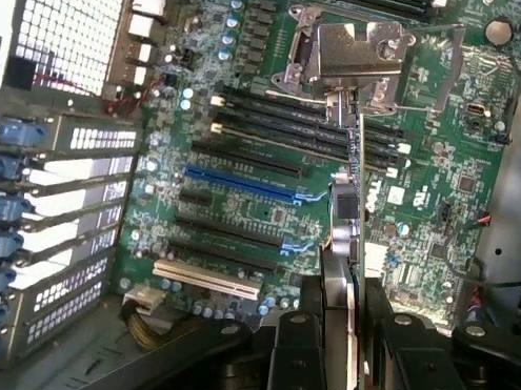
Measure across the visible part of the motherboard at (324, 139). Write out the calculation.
Physical size ~ 28.9 cm
Edges: (144, 99), (496, 178)
Apparent size = sqrt((496 - 144)**2 + (178 - 99)**2) = 361 px
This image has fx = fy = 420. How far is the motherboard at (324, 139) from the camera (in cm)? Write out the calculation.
Distance = focal length * physical size / apparent size = 420 * 28.9 / 361 = 33.6 cm
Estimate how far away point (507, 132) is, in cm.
30.9
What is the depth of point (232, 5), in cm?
32.0
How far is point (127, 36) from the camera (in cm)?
30.7
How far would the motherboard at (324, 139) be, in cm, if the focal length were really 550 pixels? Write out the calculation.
Distance = focal length * physical size / apparent size = 550 * 28.9 / 361 = 44.0 cm
